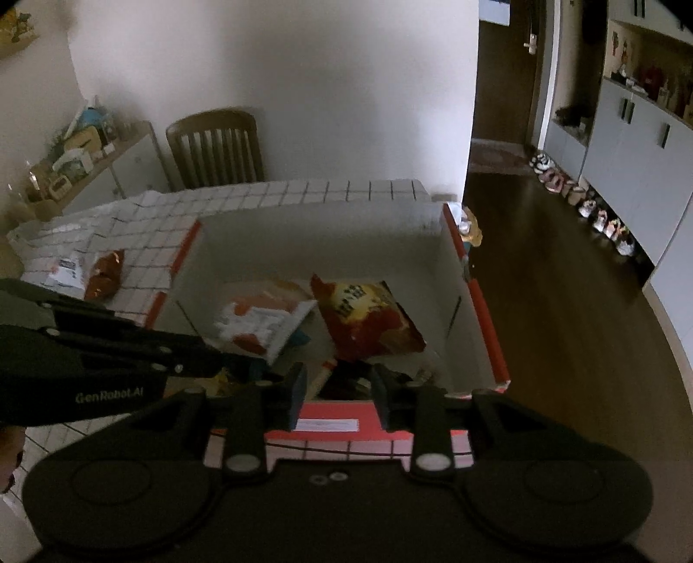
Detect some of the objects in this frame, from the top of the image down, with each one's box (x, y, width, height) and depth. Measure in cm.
- brown door: [472, 0, 71, 144]; 191.3 cm
- wooden chair: [166, 108, 99, 81]; 111.6 cm
- white cabinet: [544, 121, 42, 60]; 190.3 cm
- white cabinet: [112, 135, 58, 62]; 102.9 cm
- white cabinet: [63, 168, 58, 46]; 84.6 cm
- shoe: [545, 173, 20, 21]; 188.0 cm
- shoe: [567, 185, 19, 22]; 171.3 cm
- shoe: [578, 199, 18, 20]; 163.2 cm
- white cardboard box: [149, 201, 348, 192]; 35.6 cm
- shoe: [593, 209, 15, 24]; 154.5 cm
- red snack bag: [84, 250, 40, 51]; 38.3 cm
- white plastic snack package: [49, 252, 36, 39]; 42.4 cm
- red snack bag: [311, 275, 115, 87]; 27.1 cm
- white plastic snack package: [214, 295, 103, 71]; 27.0 cm

